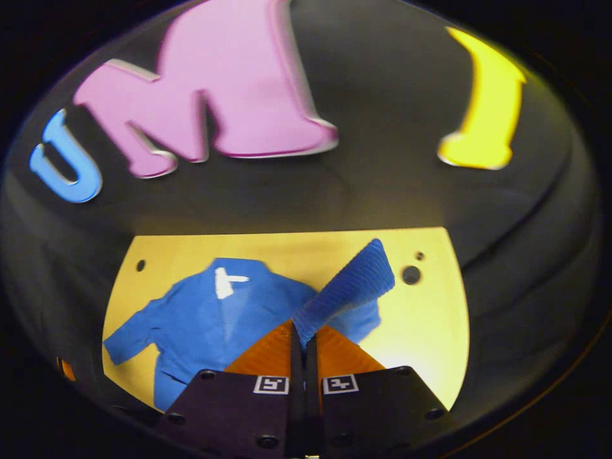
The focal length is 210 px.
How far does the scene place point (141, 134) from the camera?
0.207 m

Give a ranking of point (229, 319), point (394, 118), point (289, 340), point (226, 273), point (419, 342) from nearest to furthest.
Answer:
point (289, 340) < point (394, 118) < point (419, 342) < point (229, 319) < point (226, 273)

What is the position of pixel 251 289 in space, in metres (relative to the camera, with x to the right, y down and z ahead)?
(-0.129, 0.164, 0.458)

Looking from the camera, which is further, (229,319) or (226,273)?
(226,273)

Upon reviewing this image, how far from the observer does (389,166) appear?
11.87 inches

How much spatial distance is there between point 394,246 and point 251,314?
1.303 ft

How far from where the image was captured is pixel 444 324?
332 mm

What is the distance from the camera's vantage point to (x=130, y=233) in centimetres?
59.5

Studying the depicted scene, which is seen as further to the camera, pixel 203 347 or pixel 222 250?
pixel 222 250

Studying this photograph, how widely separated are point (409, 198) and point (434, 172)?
0.310 ft

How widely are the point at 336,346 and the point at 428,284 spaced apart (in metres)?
0.424

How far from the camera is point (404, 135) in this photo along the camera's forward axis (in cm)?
23.7

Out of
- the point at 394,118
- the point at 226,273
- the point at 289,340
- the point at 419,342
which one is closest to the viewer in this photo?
the point at 289,340

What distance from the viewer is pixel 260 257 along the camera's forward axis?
1.722 feet

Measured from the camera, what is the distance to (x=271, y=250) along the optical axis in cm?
53.4

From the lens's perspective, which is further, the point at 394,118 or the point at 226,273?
the point at 226,273

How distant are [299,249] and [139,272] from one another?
0.591 meters

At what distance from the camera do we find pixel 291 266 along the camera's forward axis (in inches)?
19.49

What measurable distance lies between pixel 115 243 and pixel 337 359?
3.163ft

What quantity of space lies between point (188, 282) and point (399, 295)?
550mm

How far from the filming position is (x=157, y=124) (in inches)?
7.85

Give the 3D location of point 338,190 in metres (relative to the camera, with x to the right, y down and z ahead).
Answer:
(0.063, -0.083, 0.377)

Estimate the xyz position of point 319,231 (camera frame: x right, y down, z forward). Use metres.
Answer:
(0.037, 0.007, 0.552)
